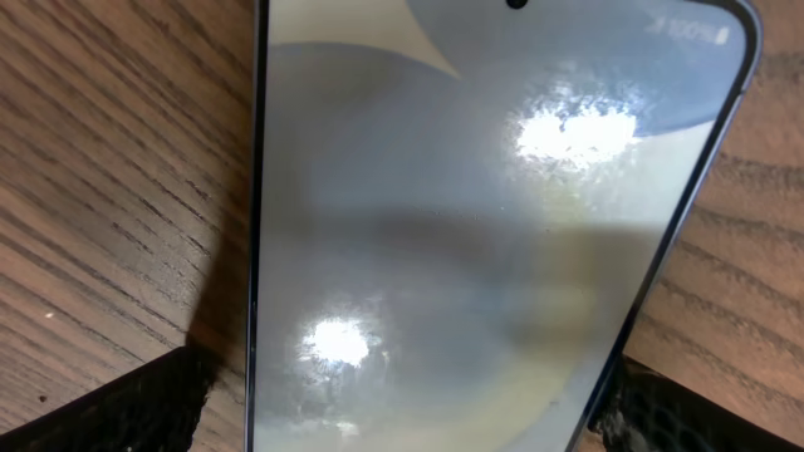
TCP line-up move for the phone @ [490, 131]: Right: 17 mm; up: 55 mm.
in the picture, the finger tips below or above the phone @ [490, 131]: Below.
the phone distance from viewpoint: 75 mm.
